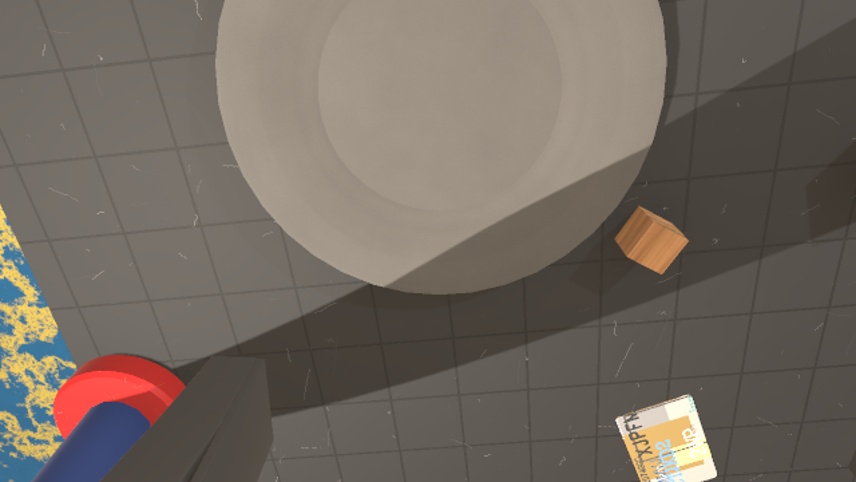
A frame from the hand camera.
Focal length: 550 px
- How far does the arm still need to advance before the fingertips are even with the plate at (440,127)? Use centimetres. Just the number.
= 21.9
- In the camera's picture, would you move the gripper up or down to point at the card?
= down
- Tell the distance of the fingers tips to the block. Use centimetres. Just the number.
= 22.8
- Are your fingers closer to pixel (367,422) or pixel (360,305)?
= pixel (360,305)
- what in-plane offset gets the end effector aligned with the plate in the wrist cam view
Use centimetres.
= 2.6 to the left / 0.6 up
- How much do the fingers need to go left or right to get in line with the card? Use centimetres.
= 14.1 to the right
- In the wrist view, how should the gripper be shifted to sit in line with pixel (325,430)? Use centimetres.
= 10.7 to the left / 21.6 down
